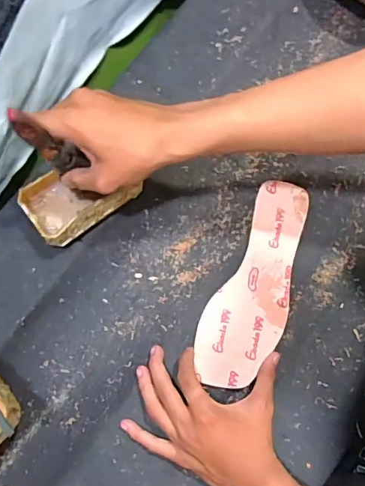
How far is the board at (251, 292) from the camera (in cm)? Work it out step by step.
Opposite edges: (302, 188), (210, 388)
True span ≈ 24.6 cm
Span in pixels = √((302 - 210)² + (388 - 188)²) = 220 px
Focal length ≈ 440 px
Depth = focal length · true span / span in pixels = 440 · 24.6 / 220 = 49.2 cm
